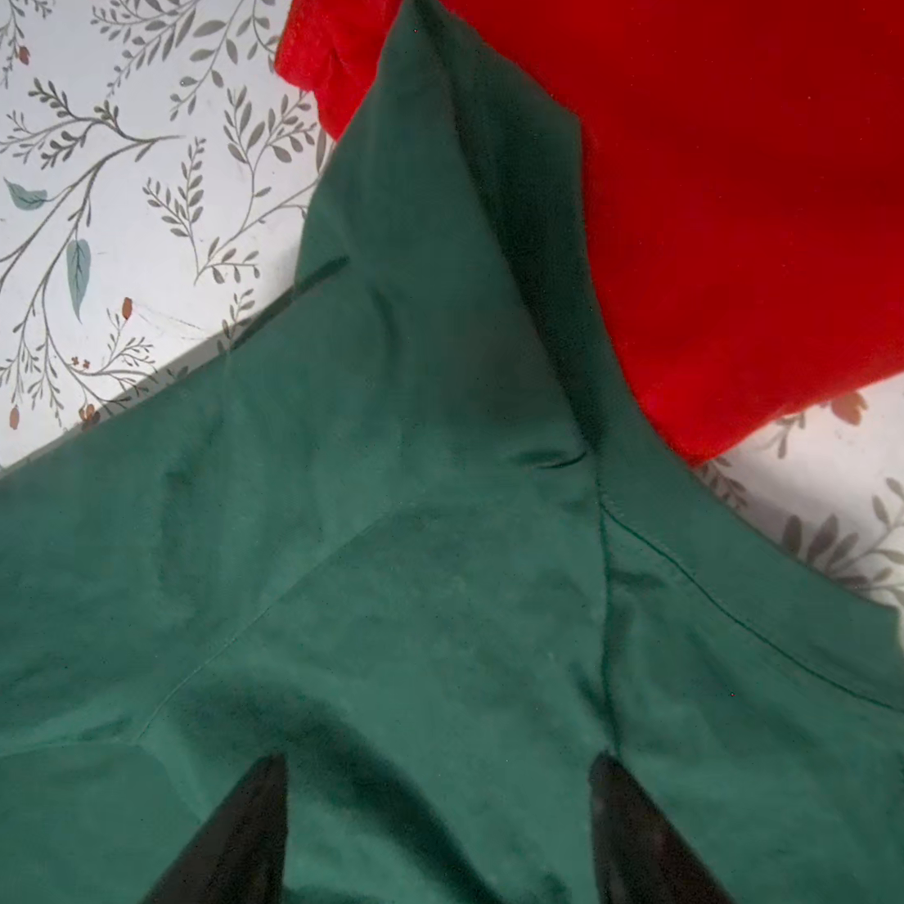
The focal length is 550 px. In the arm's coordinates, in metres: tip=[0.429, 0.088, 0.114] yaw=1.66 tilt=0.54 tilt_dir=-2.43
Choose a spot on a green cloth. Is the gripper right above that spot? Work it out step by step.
Green cloth: pixel (388, 556)
Where the gripper would land: (524, 634)
Gap right in the image ≈ -0.044 m
Gap up in the image ≈ 0.022 m
Image right, in the arm's axes = (cos(yaw), sin(yaw)) = (cos(1.66), sin(1.66)) = (-0.089, 0.996)
Image up, in the arm's axes = (-sin(yaw), cos(yaw)) = (-0.996, -0.089)
Move = gap right × image right + gap up × image up = -0.044 × (-0.089, 0.996) + 0.022 × (-0.996, -0.089) = (-0.018, -0.046) m
Target = tip + move = (0.429, 0.088) + (-0.018, -0.046) = (0.411, 0.042) m
Length of the move = √((-0.018)² + (-0.046)²) = 0.049 m
Lined up (within 0.02 m)? 0.049 ≥ 0.02, so no
